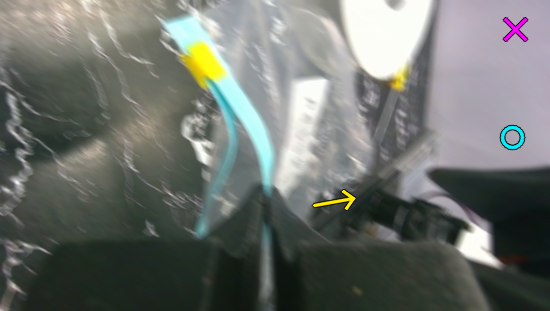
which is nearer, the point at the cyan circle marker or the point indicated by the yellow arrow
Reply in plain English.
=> the point indicated by the yellow arrow
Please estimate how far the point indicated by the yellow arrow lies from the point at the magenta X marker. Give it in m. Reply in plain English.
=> My estimate is 0.419m.
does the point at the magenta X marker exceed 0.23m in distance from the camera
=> Yes
